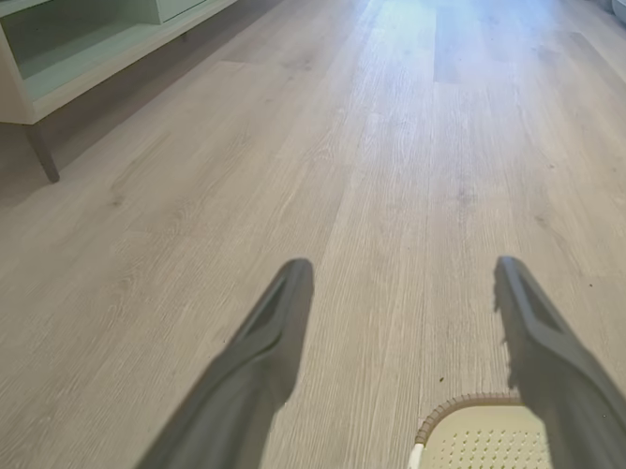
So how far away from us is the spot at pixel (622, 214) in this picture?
Around 35.3 in.

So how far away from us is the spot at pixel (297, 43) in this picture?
Around 71.9 in.

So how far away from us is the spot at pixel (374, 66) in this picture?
Around 64.1 in.

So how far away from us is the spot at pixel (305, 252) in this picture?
Around 34.2 in.

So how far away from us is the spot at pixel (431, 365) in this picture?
Around 25.7 in.

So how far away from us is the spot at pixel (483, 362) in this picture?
Around 25.5 in.

